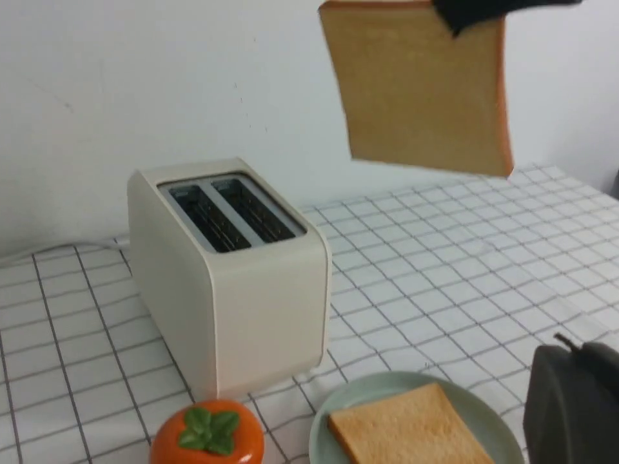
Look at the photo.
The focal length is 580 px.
**Which is the far one, pixel (102, 40) or pixel (334, 111)? Format: JSON**
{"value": "pixel (334, 111)"}

**How far do you reckon pixel (331, 93) is from pixel (486, 44) (centimetres)? Format: JSON**
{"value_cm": 50.5}

**Pick the farther one: pixel (331, 93) or pixel (14, 102). Format: JSON**
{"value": "pixel (331, 93)"}

**how far pixel (334, 111) from pixel (14, 102)
(in centimetres) Format: JSON**
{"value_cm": 39.9}

**How far is pixel (348, 347) away from pixel (81, 116) (centimetres)? Format: JSON**
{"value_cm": 40.3}

**Please verify whether the lens is less than 40 centimeters from pixel (348, 347). Format: JSON**
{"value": false}

